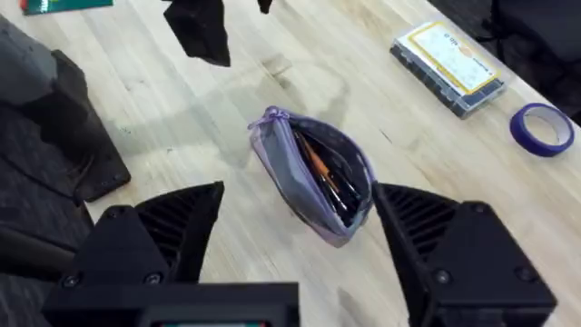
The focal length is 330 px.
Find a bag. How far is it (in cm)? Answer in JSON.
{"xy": [283, 128], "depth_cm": 45.9}
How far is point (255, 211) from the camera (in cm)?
49.3
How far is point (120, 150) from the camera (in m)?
0.523
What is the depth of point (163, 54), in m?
0.614
